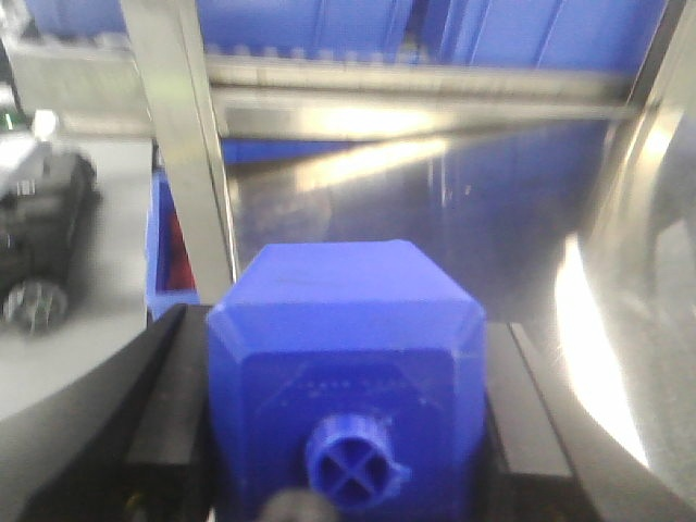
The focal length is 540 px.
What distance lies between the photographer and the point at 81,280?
56.18 inches

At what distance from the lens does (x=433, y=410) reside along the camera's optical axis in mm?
74

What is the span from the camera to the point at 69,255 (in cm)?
145.6

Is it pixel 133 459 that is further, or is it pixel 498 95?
pixel 498 95

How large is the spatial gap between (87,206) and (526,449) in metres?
1.771

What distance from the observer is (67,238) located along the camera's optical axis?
4.767ft

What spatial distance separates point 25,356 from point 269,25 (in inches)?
39.88

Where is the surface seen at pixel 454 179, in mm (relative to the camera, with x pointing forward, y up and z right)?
(602, 63, 132)

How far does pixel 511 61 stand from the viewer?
0.713 meters

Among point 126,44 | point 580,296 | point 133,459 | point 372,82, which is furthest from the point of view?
point 372,82

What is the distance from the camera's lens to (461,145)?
2.172 feet

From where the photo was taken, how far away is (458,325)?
0.244 ft

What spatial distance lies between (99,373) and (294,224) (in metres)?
0.461

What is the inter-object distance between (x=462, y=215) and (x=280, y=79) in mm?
261

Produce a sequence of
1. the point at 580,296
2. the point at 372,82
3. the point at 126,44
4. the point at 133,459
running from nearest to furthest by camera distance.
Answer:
the point at 133,459, the point at 580,296, the point at 126,44, the point at 372,82

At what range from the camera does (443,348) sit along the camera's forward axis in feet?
0.234

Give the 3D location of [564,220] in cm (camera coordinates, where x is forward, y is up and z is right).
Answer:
(55.0, 1.6, 23.3)

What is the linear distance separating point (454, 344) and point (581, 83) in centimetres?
75.6

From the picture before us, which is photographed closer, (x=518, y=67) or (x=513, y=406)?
(x=513, y=406)

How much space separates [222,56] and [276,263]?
0.559 m

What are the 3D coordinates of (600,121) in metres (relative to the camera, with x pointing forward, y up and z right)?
(0.711, 0.151, 0.347)

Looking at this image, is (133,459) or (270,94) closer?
(133,459)

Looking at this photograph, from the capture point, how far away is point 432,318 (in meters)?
0.075
